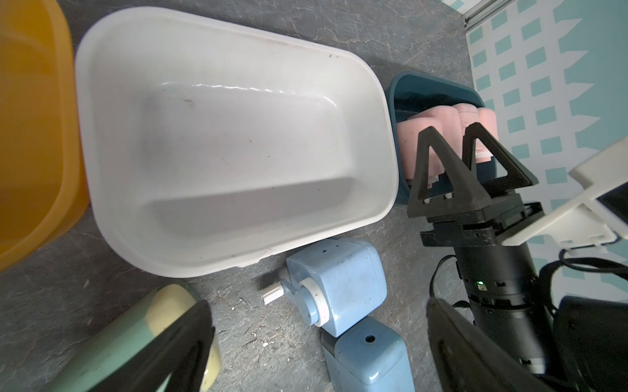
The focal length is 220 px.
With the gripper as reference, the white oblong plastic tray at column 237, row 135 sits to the left.
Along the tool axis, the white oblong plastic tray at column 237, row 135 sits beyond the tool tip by 0.156m.
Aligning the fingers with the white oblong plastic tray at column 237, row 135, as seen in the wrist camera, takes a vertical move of 0.034m up.
